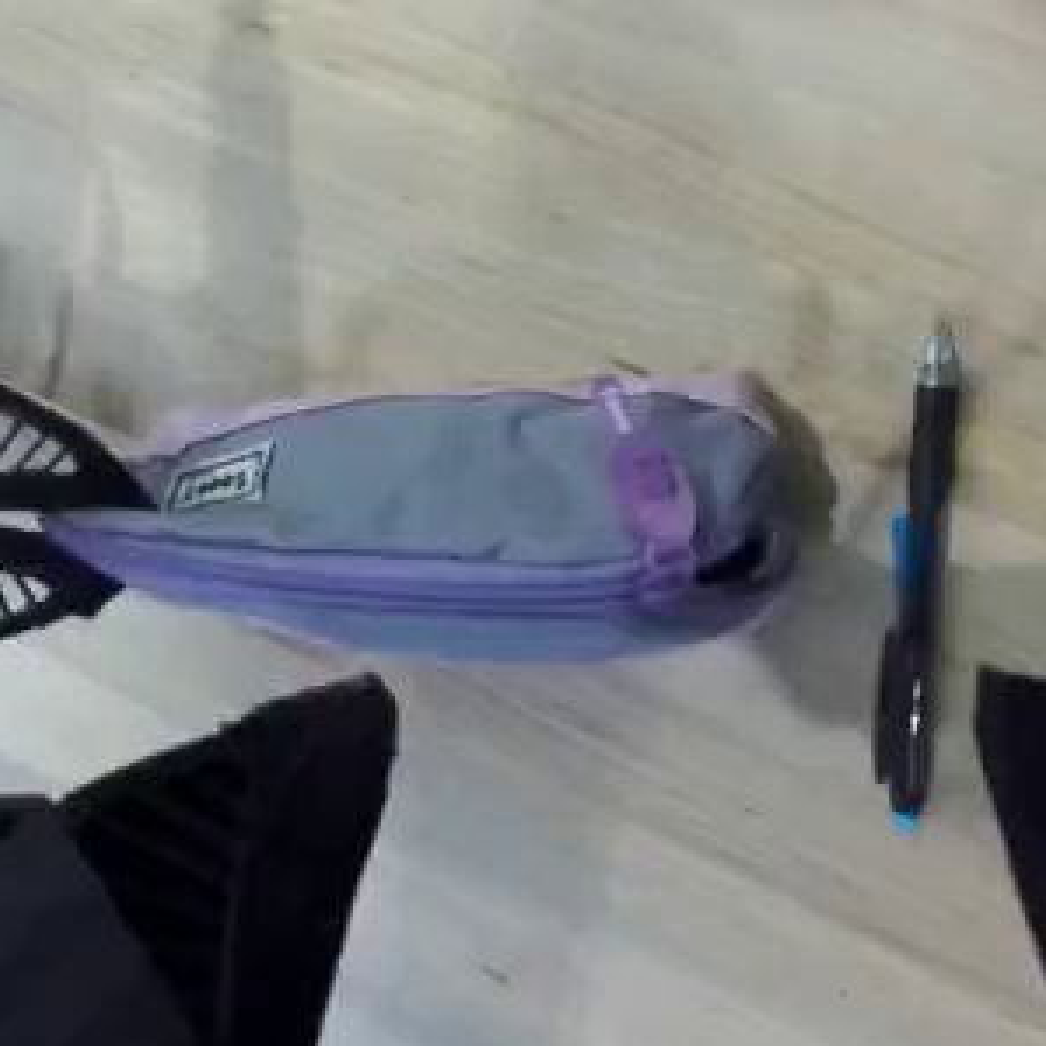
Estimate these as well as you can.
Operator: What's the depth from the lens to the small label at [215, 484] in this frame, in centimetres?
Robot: Roughly 37.7cm.
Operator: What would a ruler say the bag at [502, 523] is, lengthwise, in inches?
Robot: Roughly 7.7in.
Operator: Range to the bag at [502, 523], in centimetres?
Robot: Roughly 31.4cm.
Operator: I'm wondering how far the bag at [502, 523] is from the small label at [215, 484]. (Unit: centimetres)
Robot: Roughly 11.3cm.
